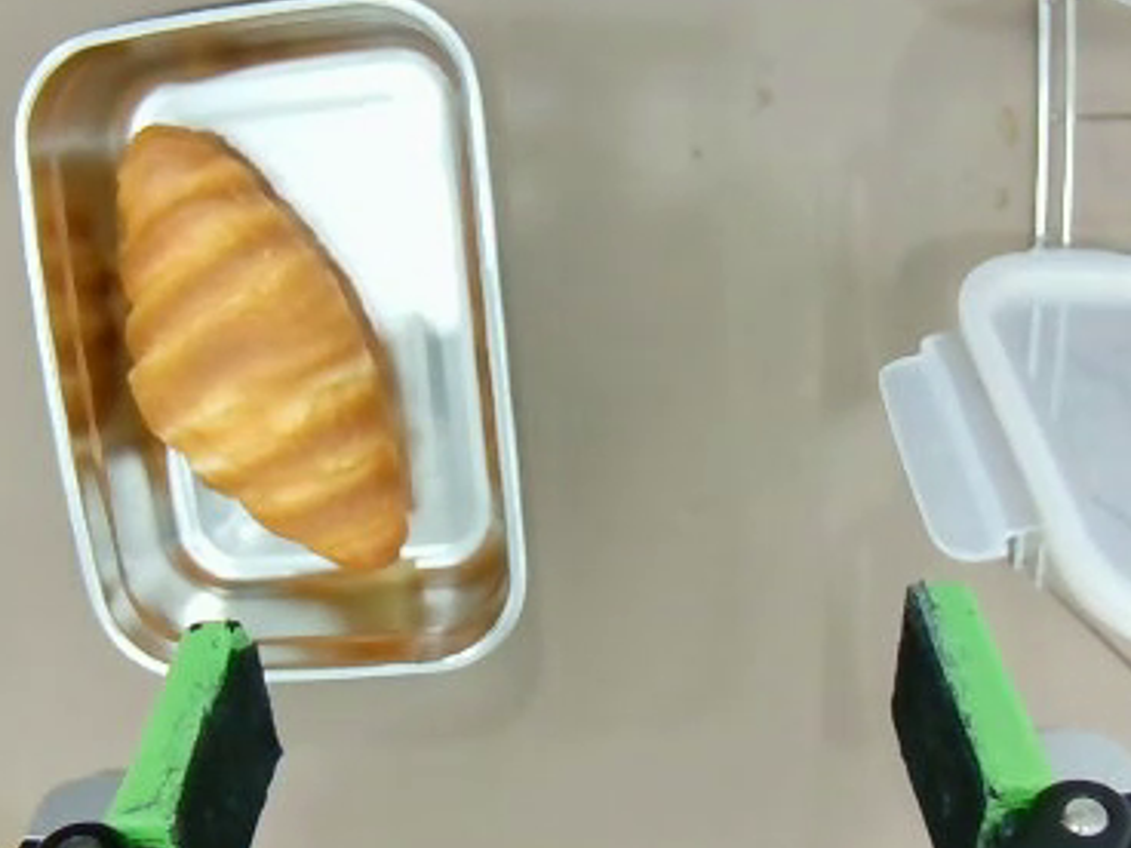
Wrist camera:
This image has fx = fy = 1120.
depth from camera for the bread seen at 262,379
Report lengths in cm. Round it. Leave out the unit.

29

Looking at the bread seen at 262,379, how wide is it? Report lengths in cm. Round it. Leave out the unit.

7

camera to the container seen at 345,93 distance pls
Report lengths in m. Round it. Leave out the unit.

0.32

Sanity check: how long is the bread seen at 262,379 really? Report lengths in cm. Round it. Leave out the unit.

14

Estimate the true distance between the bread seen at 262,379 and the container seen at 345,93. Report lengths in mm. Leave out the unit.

89

